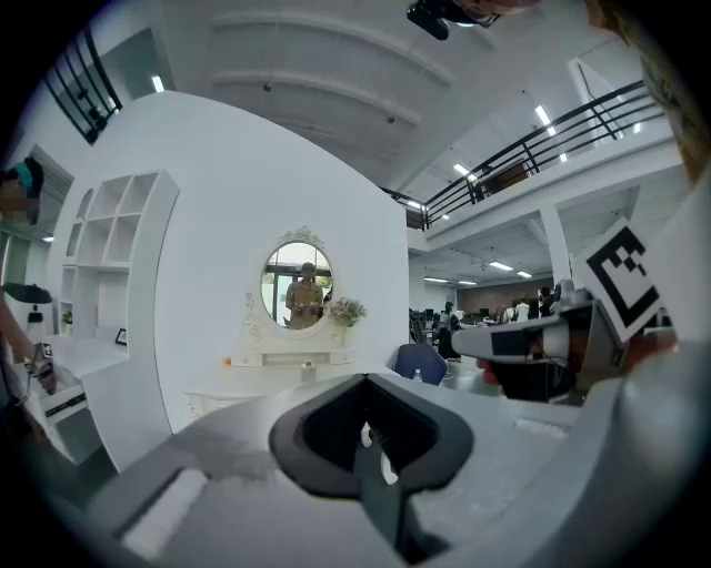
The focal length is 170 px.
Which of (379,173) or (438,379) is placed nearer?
(438,379)

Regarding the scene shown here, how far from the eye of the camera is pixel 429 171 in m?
4.574

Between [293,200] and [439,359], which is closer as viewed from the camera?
[293,200]

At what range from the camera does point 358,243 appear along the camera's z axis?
1.208 m

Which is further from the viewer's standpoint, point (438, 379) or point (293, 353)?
point (438, 379)

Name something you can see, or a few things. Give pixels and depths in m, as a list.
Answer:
- small container (309,375): 0.676 m

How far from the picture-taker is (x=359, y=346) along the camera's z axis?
114.1 centimetres

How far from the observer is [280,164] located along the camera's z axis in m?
1.038

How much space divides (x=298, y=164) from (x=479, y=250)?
456.5 cm

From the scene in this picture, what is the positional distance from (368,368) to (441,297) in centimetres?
541.5

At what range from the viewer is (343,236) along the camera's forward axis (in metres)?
1.161

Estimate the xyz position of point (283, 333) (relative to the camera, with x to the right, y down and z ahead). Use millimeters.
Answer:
(-451, 284, 949)

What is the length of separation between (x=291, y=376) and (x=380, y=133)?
4568 millimetres

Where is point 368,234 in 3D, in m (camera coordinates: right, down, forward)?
(0.077, -0.401, 1.255)

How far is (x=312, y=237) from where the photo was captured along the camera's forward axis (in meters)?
1.054

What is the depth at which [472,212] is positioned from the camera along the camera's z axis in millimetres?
2392

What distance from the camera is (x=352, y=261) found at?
1.173 m

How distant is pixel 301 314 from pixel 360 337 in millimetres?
436
